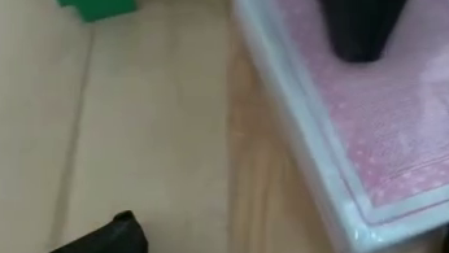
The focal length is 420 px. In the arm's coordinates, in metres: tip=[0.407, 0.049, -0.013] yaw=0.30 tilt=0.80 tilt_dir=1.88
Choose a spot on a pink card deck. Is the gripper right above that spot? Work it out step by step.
Pink card deck: pixel (415, 99)
Going straight down, the gripper lands at: (293, 240)
Gap right in the image ~ 0.031 m
Gap up in the image ~ 0.031 m
Image right, in the arm's axes = (cos(yaw), sin(yaw)) = (cos(0.30), sin(0.30)) = (0.955, 0.296)
Image up, in the arm's axes = (-sin(yaw), cos(yaw)) = (-0.296, 0.955)
Move = gap right * image right + gap up * image up = 0.031 * (0.955, 0.296) + 0.031 * (-0.296, 0.955) = (0.020, 0.039) m
Goal = tip + move = (0.407, 0.049) + (0.020, 0.039) = (0.427, 0.088) m
Length of the move = sqrt(0.020**2 + 0.039**2) = 0.044 m
Lined up (within 0.02 m)? 0.044 >= 0.02, so no
